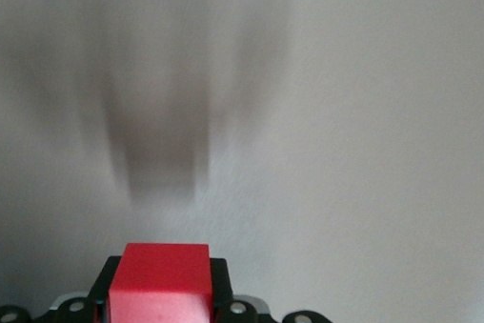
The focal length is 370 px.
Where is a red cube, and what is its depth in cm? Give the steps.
Pixel: (160, 294)
Endpoints: (110, 310), (211, 310)
Size in pixels = 211 − 110 = 101 px
True size ≈ 3.2 cm
Depth = focal length × true size ÷ size in pixels = 370 × 3.2 ÷ 101 = 11.7 cm
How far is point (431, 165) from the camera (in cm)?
19.9
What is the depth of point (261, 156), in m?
0.20
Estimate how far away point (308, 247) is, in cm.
22.2
